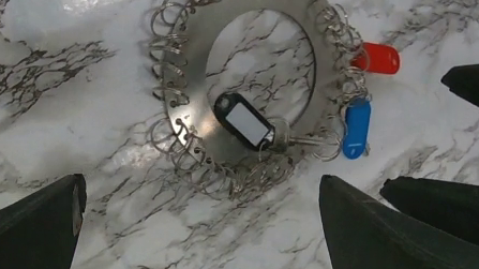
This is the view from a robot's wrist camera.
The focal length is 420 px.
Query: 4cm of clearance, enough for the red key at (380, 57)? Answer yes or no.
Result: yes
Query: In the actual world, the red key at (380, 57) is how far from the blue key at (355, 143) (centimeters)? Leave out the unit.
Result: 6.8
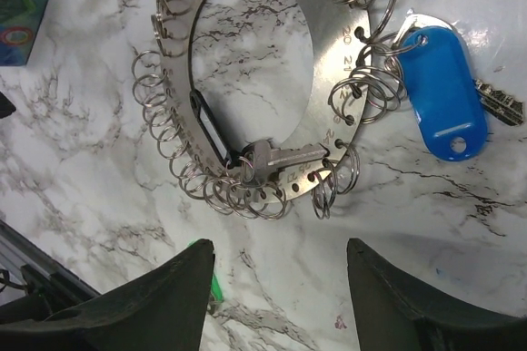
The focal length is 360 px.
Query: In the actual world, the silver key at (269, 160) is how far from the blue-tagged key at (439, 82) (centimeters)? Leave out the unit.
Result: 8.8
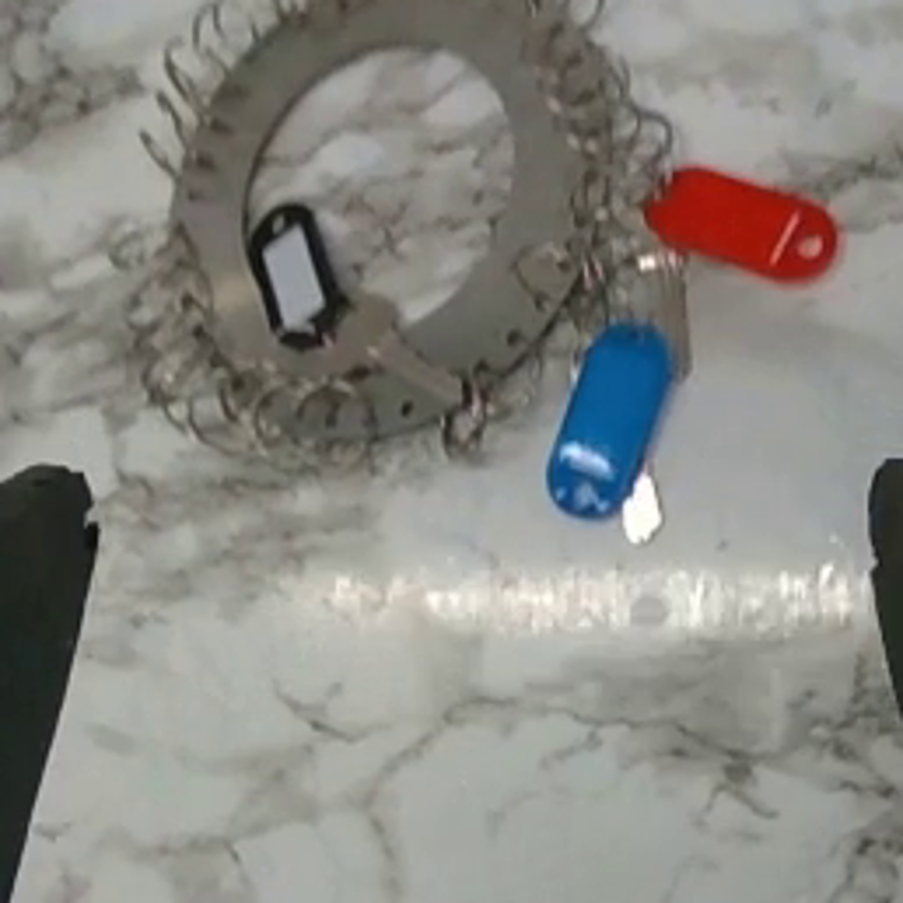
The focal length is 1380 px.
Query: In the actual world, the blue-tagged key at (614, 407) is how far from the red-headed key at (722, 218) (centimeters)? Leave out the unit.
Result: 5.2
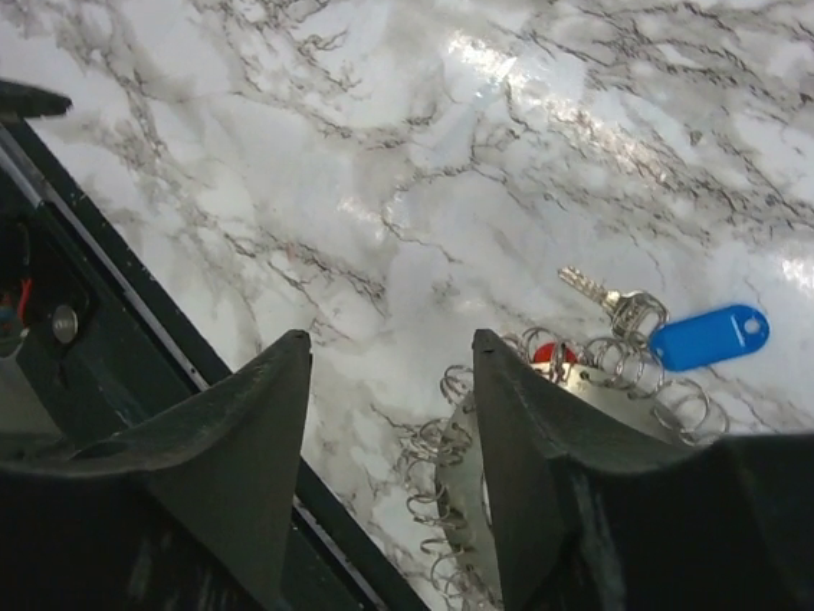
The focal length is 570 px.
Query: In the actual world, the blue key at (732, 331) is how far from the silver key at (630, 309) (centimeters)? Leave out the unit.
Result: 4.3
